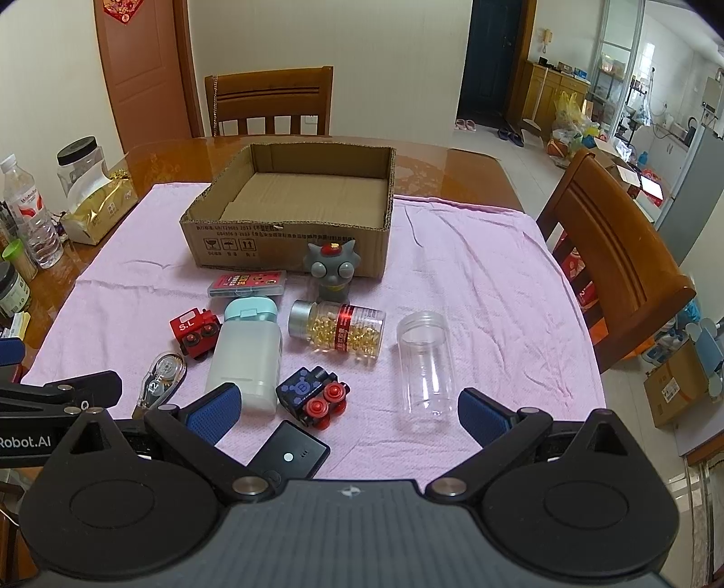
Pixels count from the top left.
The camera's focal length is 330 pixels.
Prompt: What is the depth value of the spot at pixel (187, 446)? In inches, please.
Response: About 2.6 inches

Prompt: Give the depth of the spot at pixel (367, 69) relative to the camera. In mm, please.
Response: About 1699 millimeters

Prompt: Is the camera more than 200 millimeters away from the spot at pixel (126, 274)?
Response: Yes

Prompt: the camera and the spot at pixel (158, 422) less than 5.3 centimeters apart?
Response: No

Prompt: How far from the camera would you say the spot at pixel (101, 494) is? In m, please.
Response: About 0.043 meters

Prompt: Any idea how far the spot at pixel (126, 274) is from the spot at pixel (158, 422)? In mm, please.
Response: About 435 millimeters

